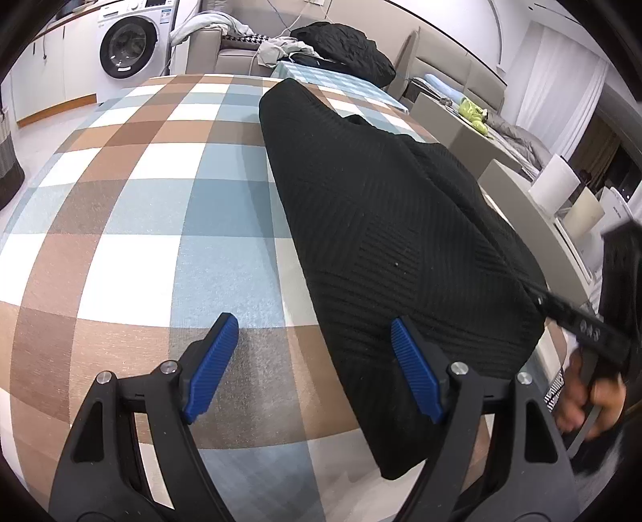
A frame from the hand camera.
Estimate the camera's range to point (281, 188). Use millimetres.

198

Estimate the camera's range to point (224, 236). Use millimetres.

177

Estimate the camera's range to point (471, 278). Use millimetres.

179

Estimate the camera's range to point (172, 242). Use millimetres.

161

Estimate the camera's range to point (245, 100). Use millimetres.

357

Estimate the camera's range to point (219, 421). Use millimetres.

103

